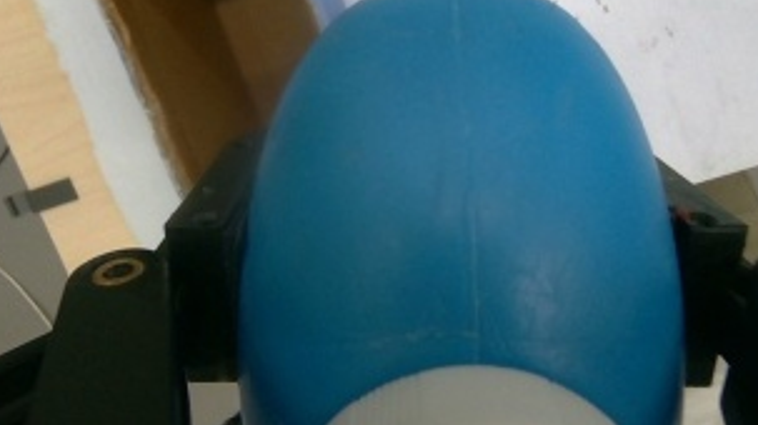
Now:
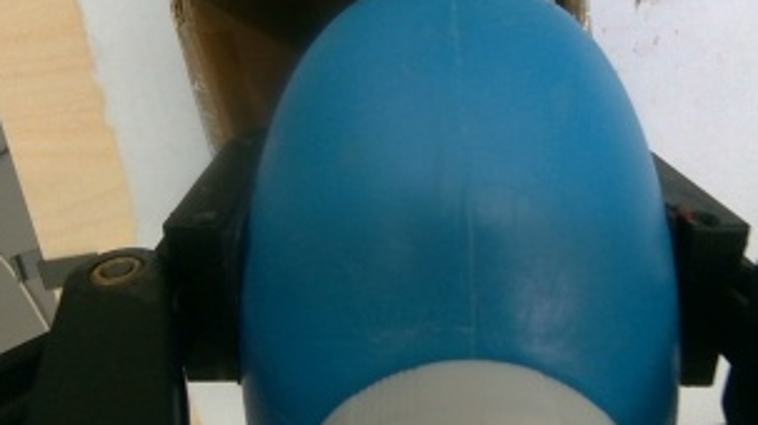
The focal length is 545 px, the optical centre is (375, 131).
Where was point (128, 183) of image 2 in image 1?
[85, 116]
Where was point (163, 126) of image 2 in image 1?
[104, 66]
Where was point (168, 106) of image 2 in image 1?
[106, 51]
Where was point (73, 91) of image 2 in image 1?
[34, 52]
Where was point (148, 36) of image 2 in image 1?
[83, 0]
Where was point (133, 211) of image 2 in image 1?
[92, 137]
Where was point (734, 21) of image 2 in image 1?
out of view
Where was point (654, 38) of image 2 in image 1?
out of view
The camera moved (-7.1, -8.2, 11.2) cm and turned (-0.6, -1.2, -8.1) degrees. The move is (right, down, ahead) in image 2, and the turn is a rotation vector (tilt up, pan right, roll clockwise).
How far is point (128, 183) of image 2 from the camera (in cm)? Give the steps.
Same point in image 1: (85, 116)
Lens distortion: small
Corrected for the turn = (85, 116) rotated by (0.6, 1.2, 8.1) degrees = (105, 71)
Disparity in y = 71 − 183 = -112 px
Pixels from centre = 71 − 131 = -60 px
Depth = (focal length × move down − pixels from centre × move ahead) / disparity = (545 × (-8.2) − (-60) × 11.2) / (-112) = (-4469 − (-672)) / (-112) = -3797 / (-112) = 33.9 cm
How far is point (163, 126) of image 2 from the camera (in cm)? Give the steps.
Same point in image 1: (104, 66)
Lens distortion: small
Corrected for the turn = (104, 66) rotated by (0.6, 1.2, 8.1) degrees = (130, 24)
Disparity in y = 24 − 126 = -102 px
Pixels from centre = 24 − 131 = -107 px
Depth = (focal length × move down − pixels from centre × move ahead) / disparity = (545 × (-8.2) − (-107) × 11.2) / (-102) = (-4469 − (-1198.4)) / (-102) = -3270.6 / (-102) = 32.1 cm
